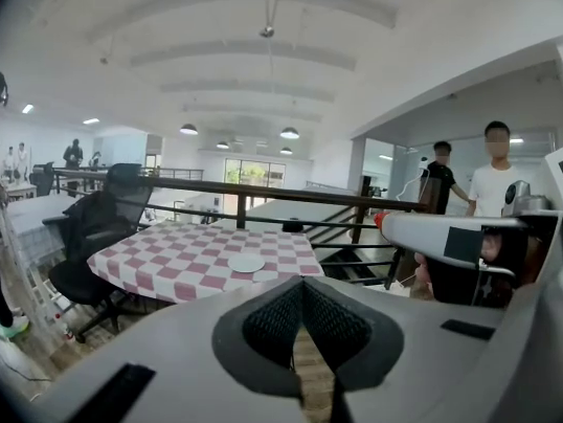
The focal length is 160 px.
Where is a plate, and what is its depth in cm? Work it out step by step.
Location: (247, 263)
Edge pixels: (228, 262), (264, 262)
Span in the image = 264 - 228 = 36 px
Actual span ≈ 14.9 cm
Distance = focal length × actual span / span in the image = 160 × 14.9 / 36 = 66.2 cm
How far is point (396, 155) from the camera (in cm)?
381.9
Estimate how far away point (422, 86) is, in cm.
125.6
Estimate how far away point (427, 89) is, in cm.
119.3
